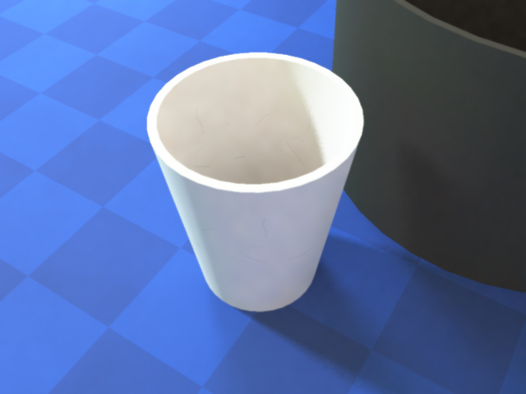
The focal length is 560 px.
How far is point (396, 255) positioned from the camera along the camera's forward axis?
262 mm

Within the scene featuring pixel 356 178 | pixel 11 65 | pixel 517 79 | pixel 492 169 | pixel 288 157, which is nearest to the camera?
pixel 517 79

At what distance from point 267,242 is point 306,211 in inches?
0.75

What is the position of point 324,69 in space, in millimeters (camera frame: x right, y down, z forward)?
(23, -48, 212)

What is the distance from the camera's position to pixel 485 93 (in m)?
0.185

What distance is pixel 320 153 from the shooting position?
23.0cm

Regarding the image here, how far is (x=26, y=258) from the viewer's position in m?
0.263

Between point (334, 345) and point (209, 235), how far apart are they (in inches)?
2.97

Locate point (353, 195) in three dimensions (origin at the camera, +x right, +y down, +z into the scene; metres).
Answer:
(0.046, -0.001, 0.281)

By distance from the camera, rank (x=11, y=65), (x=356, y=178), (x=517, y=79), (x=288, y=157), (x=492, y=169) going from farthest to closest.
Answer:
(x=11, y=65), (x=356, y=178), (x=288, y=157), (x=492, y=169), (x=517, y=79)

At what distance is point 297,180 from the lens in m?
0.173

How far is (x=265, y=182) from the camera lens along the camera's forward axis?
0.847 ft

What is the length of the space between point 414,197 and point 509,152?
0.166 feet

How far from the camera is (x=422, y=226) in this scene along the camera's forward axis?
0.246 meters

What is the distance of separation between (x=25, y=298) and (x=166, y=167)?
4.49 inches

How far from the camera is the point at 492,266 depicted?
240mm

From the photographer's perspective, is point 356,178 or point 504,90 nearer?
point 504,90

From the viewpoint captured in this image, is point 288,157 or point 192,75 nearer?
point 192,75

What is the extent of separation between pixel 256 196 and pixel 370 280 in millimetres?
103

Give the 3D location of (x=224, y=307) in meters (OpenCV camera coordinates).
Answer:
(-0.017, 0.048, 0.244)

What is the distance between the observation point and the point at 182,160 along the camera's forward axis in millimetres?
222

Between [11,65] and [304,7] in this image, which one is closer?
[11,65]

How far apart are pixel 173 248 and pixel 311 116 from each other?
0.307 ft
